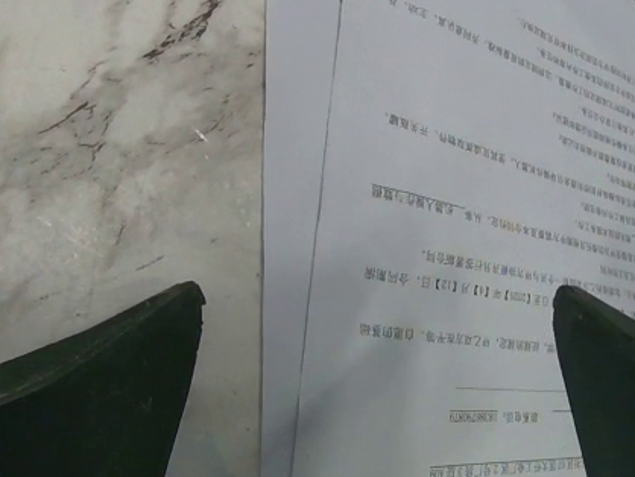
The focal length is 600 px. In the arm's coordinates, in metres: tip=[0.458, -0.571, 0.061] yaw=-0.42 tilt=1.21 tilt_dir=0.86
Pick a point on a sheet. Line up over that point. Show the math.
Sheet: at (505, 163)
Going straight down, the gripper lands at: (314, 308)
Gap right in the picture ≈ 0.079 m
Gap up in the picture ≈ 0.061 m
Picture right, in the arm's axes = (cos(yaw), sin(yaw)) = (cos(-0.42), sin(-0.42)) = (0.913, -0.408)
Picture up, in the arm's axes = (-sin(yaw), cos(yaw)) = (0.408, 0.913)
Move = gap right * picture right + gap up * picture up = 0.079 * (0.913, -0.408) + 0.061 * (0.408, 0.913) = (0.097, 0.023) m
Target = tip + move = (0.458, -0.571) + (0.097, 0.023) = (0.555, -0.548) m
Distance to move = sqrt(0.097^2 + 0.023^2) = 0.100 m
Lined up before the move (within 0.02 m)? 0.100 >= 0.02, so no
